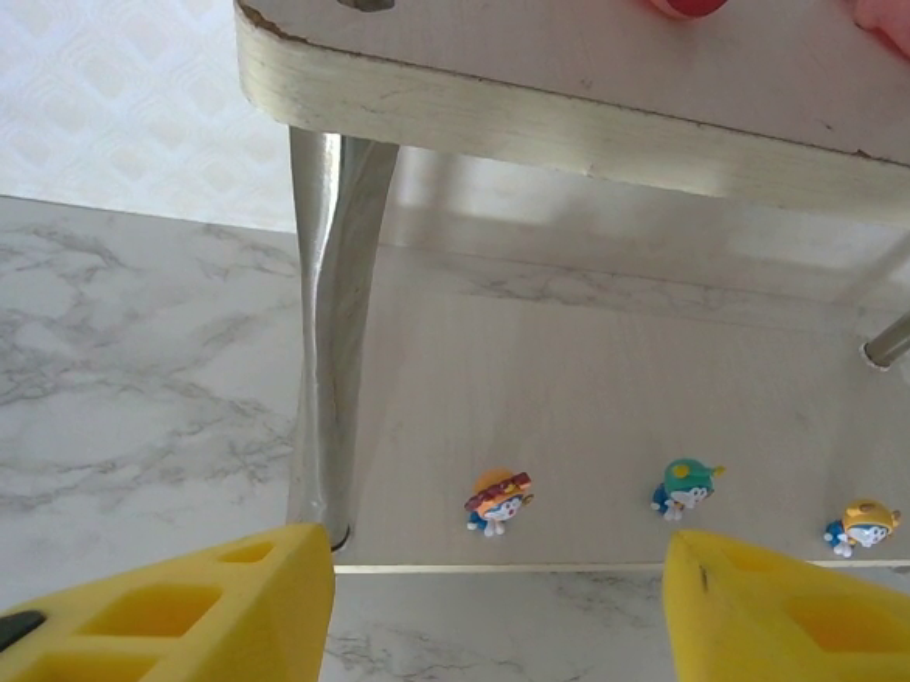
Between the orange-topped figurine at (502, 496) and the leg at (343, 174), which sits closer to the tool tip?
My pick is the leg.
